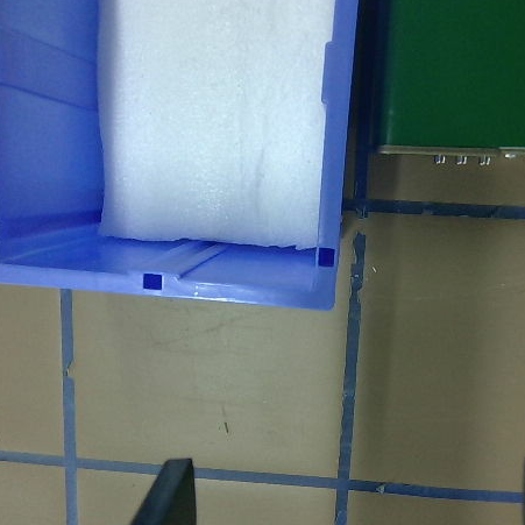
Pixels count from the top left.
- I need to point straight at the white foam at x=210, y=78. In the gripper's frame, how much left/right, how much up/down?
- 87 mm to the left; 175 mm up
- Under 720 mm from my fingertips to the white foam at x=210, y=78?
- yes
